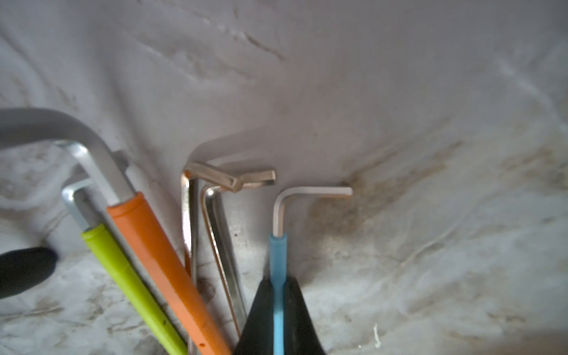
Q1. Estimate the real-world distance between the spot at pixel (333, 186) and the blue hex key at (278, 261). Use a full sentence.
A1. The distance of the spot at pixel (333, 186) from the blue hex key at (278, 261) is about 1.5 inches.

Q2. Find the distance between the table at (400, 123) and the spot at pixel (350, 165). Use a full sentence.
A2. The table at (400, 123) and the spot at pixel (350, 165) are 0.8 inches apart.

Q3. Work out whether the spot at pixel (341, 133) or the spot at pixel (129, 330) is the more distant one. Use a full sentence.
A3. Of the spot at pixel (341, 133) and the spot at pixel (129, 330), the one farther from the camera is the spot at pixel (129, 330).

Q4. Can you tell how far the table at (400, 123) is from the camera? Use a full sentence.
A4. The distance between the lens and the table at (400, 123) is 2.6 inches.

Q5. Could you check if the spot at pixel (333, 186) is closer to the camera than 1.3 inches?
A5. no

